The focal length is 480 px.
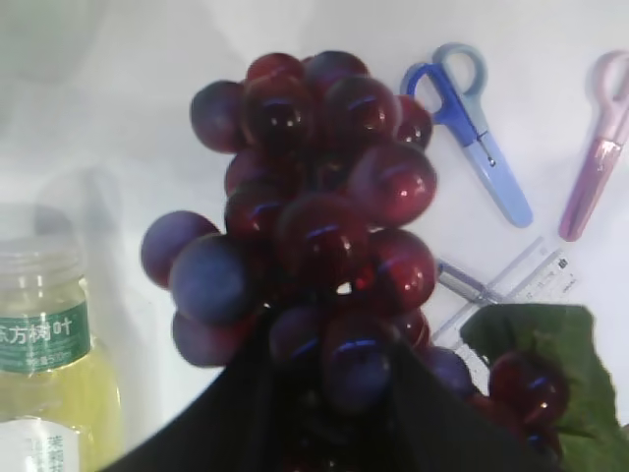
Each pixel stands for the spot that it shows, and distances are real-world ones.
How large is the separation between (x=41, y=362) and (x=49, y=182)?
0.304 feet

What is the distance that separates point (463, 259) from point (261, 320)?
0.772 ft

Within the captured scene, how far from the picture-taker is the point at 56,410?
22.3 centimetres

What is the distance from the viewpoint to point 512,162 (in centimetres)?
30.7

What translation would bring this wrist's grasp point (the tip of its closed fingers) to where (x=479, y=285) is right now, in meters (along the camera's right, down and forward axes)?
(0.102, 0.010, 0.189)

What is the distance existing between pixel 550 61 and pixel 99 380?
315mm

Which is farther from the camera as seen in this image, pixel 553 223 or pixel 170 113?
pixel 553 223

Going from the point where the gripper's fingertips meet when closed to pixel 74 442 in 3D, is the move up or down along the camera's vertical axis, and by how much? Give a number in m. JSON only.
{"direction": "down", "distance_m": 0.071}

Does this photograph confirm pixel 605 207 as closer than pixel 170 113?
No

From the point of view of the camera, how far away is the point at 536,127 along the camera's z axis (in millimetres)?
305

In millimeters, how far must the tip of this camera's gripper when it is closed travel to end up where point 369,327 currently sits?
36

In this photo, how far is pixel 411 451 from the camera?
2.58 inches

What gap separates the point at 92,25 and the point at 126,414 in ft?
0.711

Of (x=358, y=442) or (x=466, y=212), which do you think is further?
(x=466, y=212)

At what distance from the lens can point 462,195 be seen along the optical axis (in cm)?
30.4

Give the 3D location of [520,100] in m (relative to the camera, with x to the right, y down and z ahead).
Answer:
(0.127, -0.074, 0.300)

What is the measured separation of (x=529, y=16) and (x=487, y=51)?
0.108ft

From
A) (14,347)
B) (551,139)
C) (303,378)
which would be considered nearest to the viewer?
(303,378)

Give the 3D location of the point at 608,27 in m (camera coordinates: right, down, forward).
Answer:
(0.183, -0.120, 0.303)

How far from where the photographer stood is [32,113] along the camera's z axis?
0.822ft

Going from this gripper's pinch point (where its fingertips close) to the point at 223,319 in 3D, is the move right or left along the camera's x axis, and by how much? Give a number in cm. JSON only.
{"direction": "left", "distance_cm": 2.0}

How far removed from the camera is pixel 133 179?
265 millimetres

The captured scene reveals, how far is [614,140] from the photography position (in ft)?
1.037

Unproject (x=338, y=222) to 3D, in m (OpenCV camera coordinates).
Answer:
(0.004, 0.000, 0.090)

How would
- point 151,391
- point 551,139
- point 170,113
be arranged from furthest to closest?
point 551,139 > point 151,391 > point 170,113

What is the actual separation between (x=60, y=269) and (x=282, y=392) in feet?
0.586

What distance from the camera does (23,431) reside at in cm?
21.8
